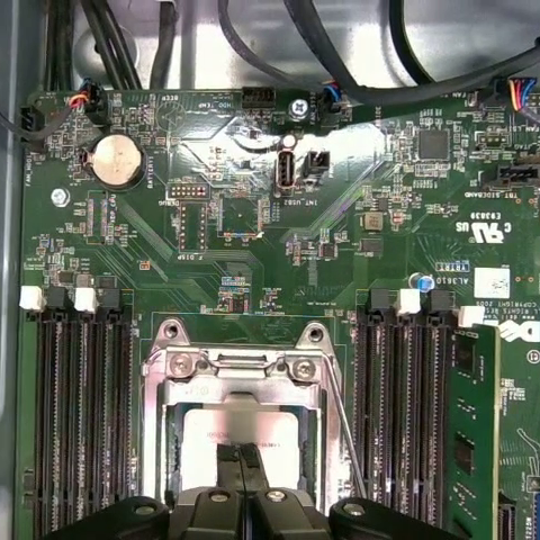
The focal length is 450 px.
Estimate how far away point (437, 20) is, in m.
0.183
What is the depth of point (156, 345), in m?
0.173
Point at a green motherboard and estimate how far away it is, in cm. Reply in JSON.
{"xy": [246, 216], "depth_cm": 17.4}
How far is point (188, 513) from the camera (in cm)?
10.4
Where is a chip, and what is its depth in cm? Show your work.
Pixel: (433, 141)
Edges: (434, 129), (434, 159)
Size in the image = 159 - 129 = 30 px
Actual size ~ 1.1 cm
Depth = focal length * actual size / size in the image = 450 * 1.1 / 30 = 16.5 cm
